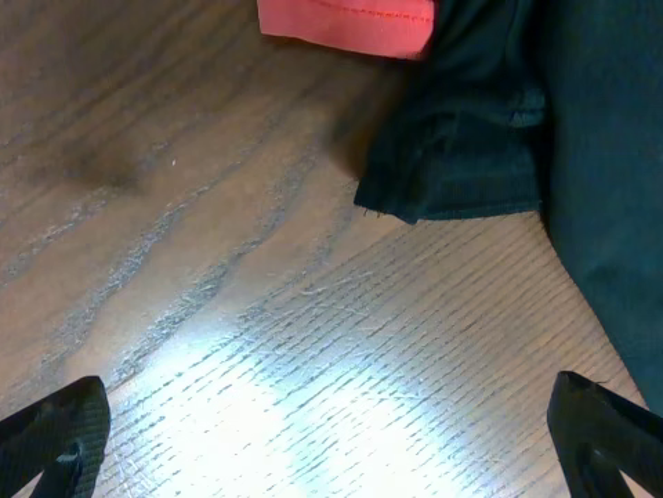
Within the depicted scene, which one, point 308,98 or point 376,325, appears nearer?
point 308,98

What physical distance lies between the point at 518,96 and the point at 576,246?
2.72 inches

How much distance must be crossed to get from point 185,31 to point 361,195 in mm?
78

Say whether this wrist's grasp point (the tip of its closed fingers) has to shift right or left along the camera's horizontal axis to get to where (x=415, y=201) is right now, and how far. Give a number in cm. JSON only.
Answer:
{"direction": "right", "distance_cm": 2.9}

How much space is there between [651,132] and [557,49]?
1.90 inches

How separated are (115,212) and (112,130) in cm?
2.7

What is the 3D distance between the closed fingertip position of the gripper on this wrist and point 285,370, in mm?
81

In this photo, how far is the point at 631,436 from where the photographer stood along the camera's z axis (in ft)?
0.226

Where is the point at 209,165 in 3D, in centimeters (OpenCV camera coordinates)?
(-4.2, -2.9, 15.2)

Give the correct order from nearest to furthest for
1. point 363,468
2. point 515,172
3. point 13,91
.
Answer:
point 13,91, point 515,172, point 363,468

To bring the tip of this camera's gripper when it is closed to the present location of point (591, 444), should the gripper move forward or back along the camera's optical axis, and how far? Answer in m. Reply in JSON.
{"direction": "back", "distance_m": 0.017}

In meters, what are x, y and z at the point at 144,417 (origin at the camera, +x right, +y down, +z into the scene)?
(-0.070, 0.063, 0.166)

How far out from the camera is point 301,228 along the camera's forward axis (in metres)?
0.163

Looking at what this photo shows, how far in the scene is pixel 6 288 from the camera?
14.7cm

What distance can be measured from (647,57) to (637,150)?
0.099 feet

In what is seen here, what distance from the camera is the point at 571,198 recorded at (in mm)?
163

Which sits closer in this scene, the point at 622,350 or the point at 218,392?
the point at 218,392

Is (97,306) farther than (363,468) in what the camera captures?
No

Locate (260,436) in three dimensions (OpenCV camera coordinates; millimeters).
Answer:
(-28, 74, 177)

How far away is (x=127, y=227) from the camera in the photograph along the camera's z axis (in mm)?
151

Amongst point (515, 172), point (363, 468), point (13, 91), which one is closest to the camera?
point (13, 91)

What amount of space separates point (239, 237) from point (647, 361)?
0.619 feet

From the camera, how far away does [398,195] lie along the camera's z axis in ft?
0.479

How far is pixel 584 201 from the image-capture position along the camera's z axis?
16.5 cm

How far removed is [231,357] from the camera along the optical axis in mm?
168

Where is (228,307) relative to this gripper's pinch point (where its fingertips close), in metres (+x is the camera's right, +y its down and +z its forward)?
(-0.036, -0.013, 0.069)

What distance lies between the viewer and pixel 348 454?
0.611 ft
